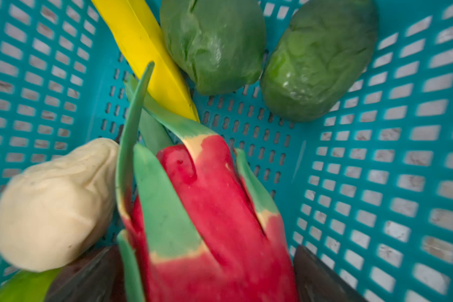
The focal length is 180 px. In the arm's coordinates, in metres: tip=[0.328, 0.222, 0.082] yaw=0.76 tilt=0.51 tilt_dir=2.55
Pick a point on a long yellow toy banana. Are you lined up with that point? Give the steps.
Long yellow toy banana: at (125, 11)
Where the gripper would land: (204, 255)
Error right in the picture ≈ -0.058 m
Error up in the picture ≈ 0.146 m
Picture right, in the arm's axes = (cos(yaw), sin(yaw)) = (cos(0.76), sin(0.76)) = (0.725, 0.689)
Picture up, in the arm's axes = (-sin(yaw), cos(yaw)) = (-0.689, 0.725)
Move = error right · picture right + error up · picture up = -0.058 · (0.725, 0.689) + 0.146 · (-0.689, 0.725) = (-0.143, 0.066) m
Goal = tip + move = (0.328, 0.222) + (-0.143, 0.066) = (0.185, 0.288) m
Length of the move = √((-0.143)² + 0.066²) = 0.157 m
Lined up (within 0.02 m)? 0.157 ≥ 0.02, so no
